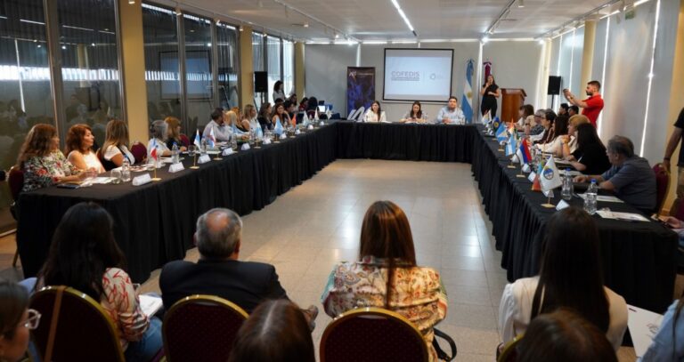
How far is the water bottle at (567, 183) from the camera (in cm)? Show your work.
Opposite edges: (569, 170), (566, 200)
Actual span ≈ 20.2 cm
Apparent span = √((569 - 566)² + (200 - 170)²) = 30 px
Focal length ≈ 510 px
Depth = focal length × actual span / apparent span = 510 × 20.2 / 30 = 343.4 cm
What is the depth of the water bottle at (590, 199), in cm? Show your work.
Opposite edges: (591, 178), (590, 214)
Actual span ≈ 21.5 cm
Apparent span = √((591 - 590)² + (214 - 178)²) = 36 px
Depth = focal length × actual span / apparent span = 510 × 21.5 / 36 = 304.6 cm
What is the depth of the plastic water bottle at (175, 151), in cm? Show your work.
Opposite edges: (175, 142), (174, 163)
Actual span ≈ 18.8 cm
Apparent span = √((175 - 174)² + (163 - 142)²) = 21 px
Depth = focal length × actual span / apparent span = 510 × 18.8 / 21 = 456.6 cm
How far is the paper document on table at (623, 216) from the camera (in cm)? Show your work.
Opposite edges: (596, 213), (646, 218)
Actual span ≈ 30.0 cm
Apparent span = √((646 - 596)² + (218 - 213)²) = 50 px
Depth = focal length × actual span / apparent span = 510 × 30.0 / 50 = 306.0 cm
